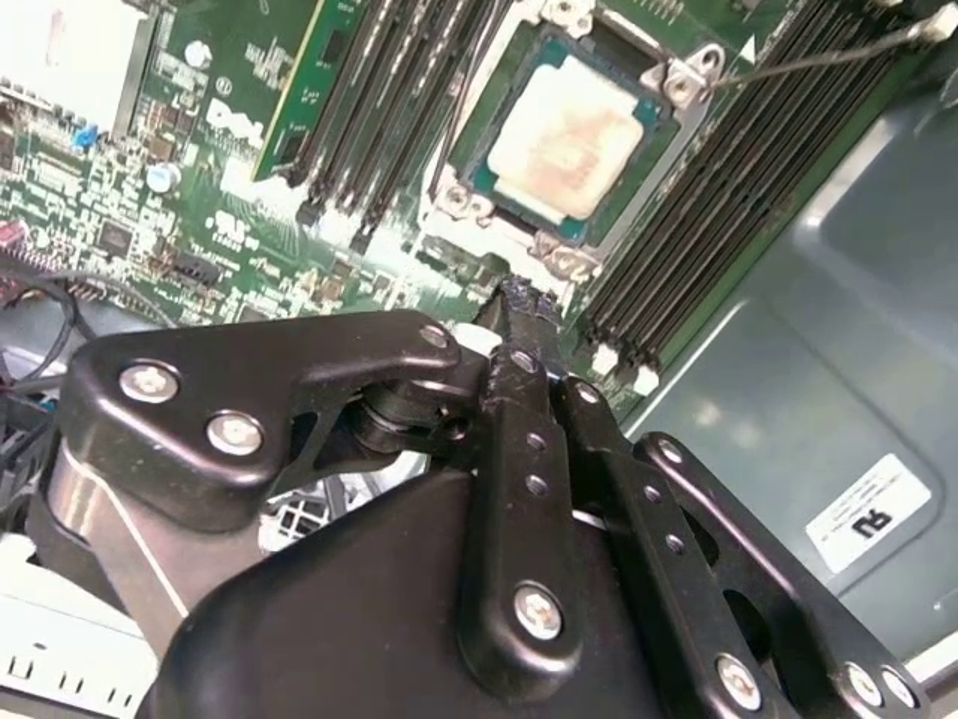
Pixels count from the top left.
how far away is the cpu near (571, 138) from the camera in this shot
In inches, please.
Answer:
7.9 inches
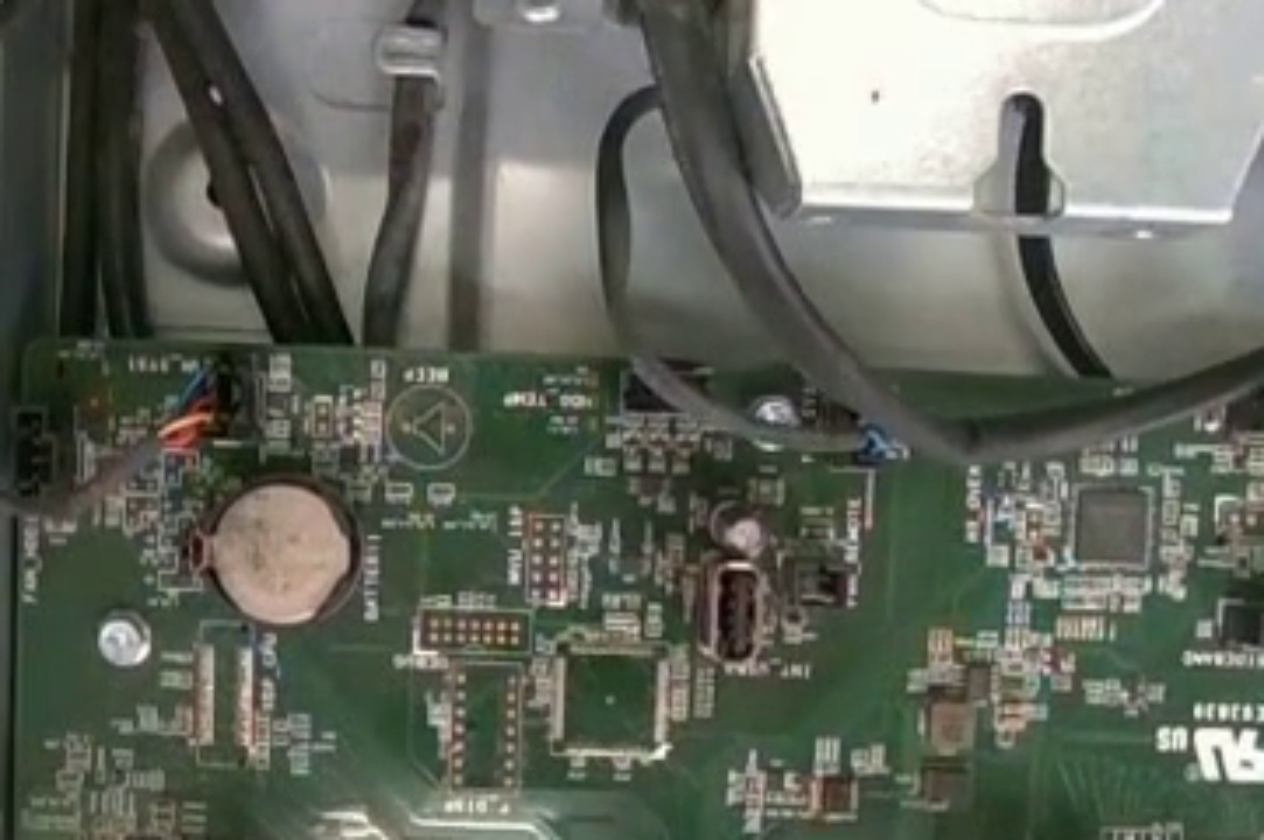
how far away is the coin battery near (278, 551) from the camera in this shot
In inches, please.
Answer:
7.8 inches
